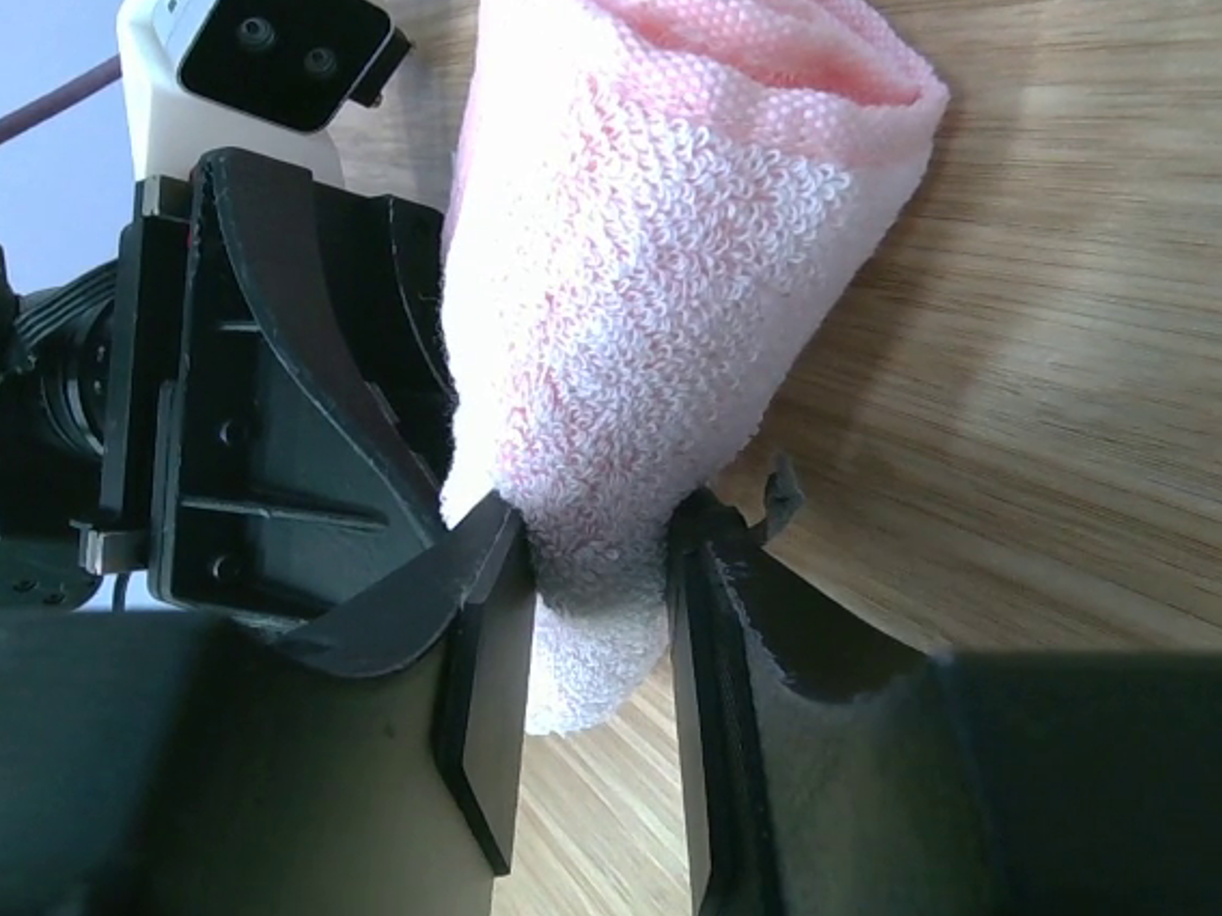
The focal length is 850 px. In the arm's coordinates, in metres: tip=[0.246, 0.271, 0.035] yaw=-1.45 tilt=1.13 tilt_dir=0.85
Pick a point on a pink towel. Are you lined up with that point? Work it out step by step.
Pink towel: at (697, 134)
Going straight down, the gripper lands at: (710, 485)
Gap right in the image ≈ 0.042 m
Gap up in the image ≈ 0.055 m
Image right, in the arm's axes = (cos(yaw), sin(yaw)) = (cos(-1.45), sin(-1.45)) = (0.121, -0.993)
Image up, in the arm's axes = (-sin(yaw), cos(yaw)) = (0.993, 0.121)
Move = gap right × image right + gap up × image up = 0.042 × (0.121, -0.993) + 0.055 × (0.993, 0.121) = (0.060, -0.035) m
Goal = tip + move = (0.246, 0.271) + (0.060, -0.035) = (0.306, 0.236) m
Distance to move = √(0.060² + (-0.035)²) = 0.069 m
Lined up (within 0.02 m)? 0.069 ≥ 0.02, so no
